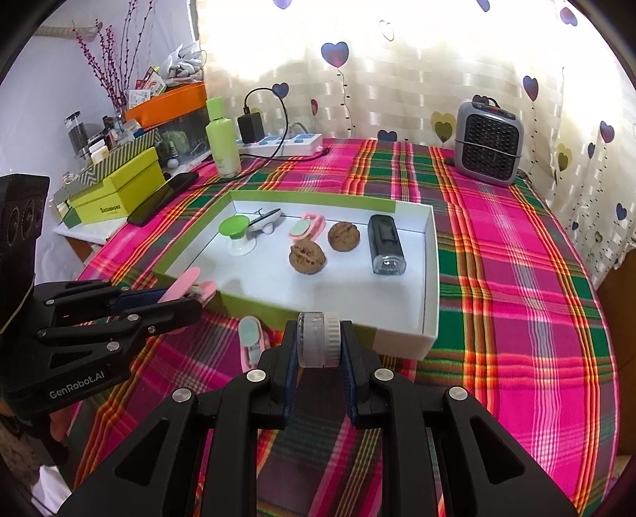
Pixel (395, 245) is how far from the camera? -> It's roughly 7.9 in from the lens.
Say whether pixel (223, 286) is located less than 6 in from the camera that shot this. -> no
In the actual world, pixel (408, 167) is how far from pixel (340, 174)? -> About 4.7 in, straight-line.
Camera distance of pixel (340, 174)? -> Depth: 14.1 in.
